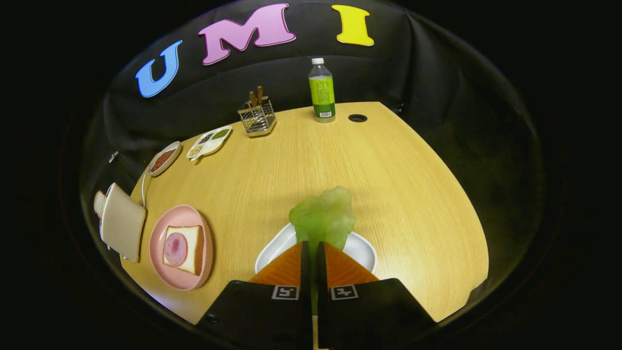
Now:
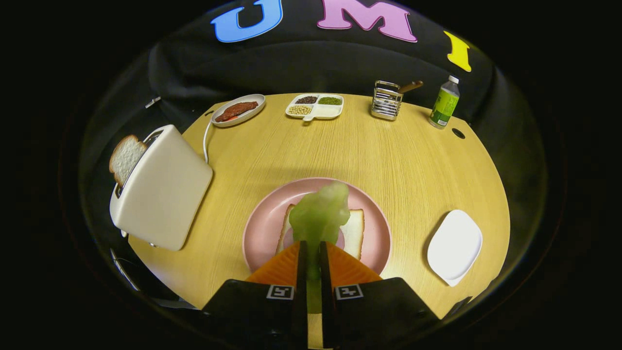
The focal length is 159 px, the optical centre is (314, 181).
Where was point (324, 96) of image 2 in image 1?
[219, 130]
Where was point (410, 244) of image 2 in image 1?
[243, 257]
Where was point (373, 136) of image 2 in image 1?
[240, 157]
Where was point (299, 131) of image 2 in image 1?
[193, 171]
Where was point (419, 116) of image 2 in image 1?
[306, 118]
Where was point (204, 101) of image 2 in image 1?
[148, 151]
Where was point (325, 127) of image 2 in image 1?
[210, 161]
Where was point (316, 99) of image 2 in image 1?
[211, 135]
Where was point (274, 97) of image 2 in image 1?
[190, 140]
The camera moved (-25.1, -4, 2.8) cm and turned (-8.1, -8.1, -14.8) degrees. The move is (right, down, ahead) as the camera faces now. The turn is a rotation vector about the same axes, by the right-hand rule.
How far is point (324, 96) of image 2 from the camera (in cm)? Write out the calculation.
In image 1: (219, 130)
Lens distortion: too large to triangulate
Estimated depth ≈ 47.0 cm
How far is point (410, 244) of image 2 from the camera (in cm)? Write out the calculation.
In image 1: (243, 257)
Lens distortion: too large to triangulate
Estimated depth ≈ 19.6 cm
